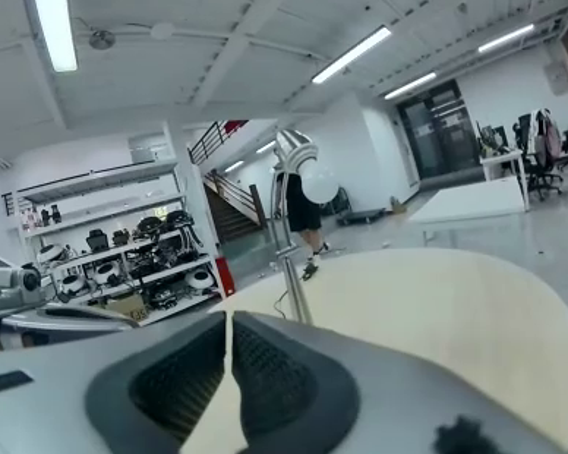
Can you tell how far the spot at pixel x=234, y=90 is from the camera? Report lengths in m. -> around 3.041 metres
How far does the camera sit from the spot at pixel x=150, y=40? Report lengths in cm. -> around 142.5 centimetres
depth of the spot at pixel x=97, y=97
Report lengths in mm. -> around 1797 millimetres
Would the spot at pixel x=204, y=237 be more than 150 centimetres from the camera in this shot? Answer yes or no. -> yes
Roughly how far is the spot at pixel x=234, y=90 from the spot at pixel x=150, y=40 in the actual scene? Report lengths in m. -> around 1.731 metres
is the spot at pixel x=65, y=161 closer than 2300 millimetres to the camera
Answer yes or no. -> no
